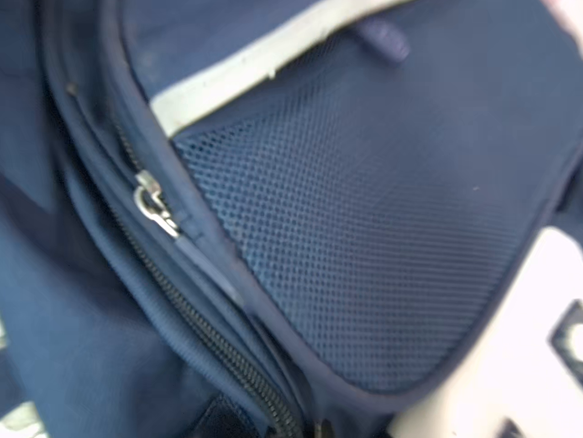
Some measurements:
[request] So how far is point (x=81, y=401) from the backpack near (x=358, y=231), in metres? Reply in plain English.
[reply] Taking depth into account, point (x=81, y=401) and the backpack near (x=358, y=231) are 0.085 metres apart.
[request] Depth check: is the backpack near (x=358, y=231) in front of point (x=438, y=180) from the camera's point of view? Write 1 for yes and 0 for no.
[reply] 1
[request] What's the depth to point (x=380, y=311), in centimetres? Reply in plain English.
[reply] The camera sees point (x=380, y=311) at a depth of 8.7 centimetres.
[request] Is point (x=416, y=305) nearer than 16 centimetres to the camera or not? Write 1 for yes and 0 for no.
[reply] 1
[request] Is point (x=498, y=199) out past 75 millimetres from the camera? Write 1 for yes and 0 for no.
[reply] 1
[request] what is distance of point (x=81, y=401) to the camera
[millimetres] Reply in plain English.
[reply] From where the picture was taken, point (x=81, y=401) is about 76 millimetres away.
